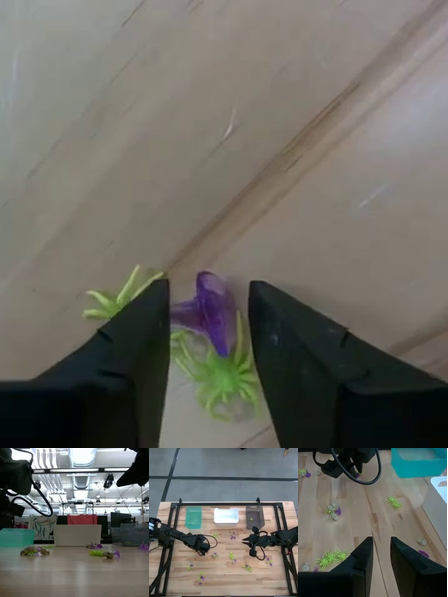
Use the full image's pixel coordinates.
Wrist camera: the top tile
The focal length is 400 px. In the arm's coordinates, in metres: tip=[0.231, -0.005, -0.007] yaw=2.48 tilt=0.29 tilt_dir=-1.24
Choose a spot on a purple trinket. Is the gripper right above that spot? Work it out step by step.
Purple trinket: pixel (208, 308)
Spot straight below the gripper: (213, 294)
Offset right in the picture ≈ -0.002 m
Offset up in the picture ≈ -0.004 m
Picture right, in the arm's axes = (cos(yaw), sin(yaw)) = (cos(2.48), sin(2.48)) = (-0.789, 0.614)
Picture up, in the arm's axes = (-sin(yaw), cos(yaw)) = (-0.614, -0.789)
Move = offset right × picture right + offset up × picture up = -0.002 × (-0.789, 0.614) + (-0.004) × (-0.614, -0.789) = (0.004, 0.002) m
Target = tip + move = (0.231, -0.005) + (0.004, 0.002) = (0.235, -0.003) m
Distance to move = √(0.004² + 0.002²) = 0.004 m
Lined up (within 0.02 m)? 0.004 < 0.02, so yes
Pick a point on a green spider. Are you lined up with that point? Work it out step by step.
Green spider: pixel (220, 377)
Spot straight below the gripper: (213, 294)
Offset right in the picture ≈ 0.002 m
Offset up in the picture ≈ -0.027 m
Picture right, in the arm's axes = (cos(yaw), sin(yaw)) = (cos(2.48), sin(2.48)) = (-0.789, 0.614)
Picture up, in the arm's axes = (-sin(yaw), cos(yaw)) = (-0.614, -0.789)
Move = offset right × picture right + offset up × picture up = 0.002 × (-0.789, 0.614) + (-0.027) × (-0.614, -0.789) = (0.015, 0.023) m
Target = tip + move = (0.231, -0.005) + (0.015, 0.023) = (0.246, 0.018) m
Distance to move = √(0.015² + 0.023²) = 0.027 m
Lined up (within 0.02 m)? 0.027 ≥ 0.02, so no
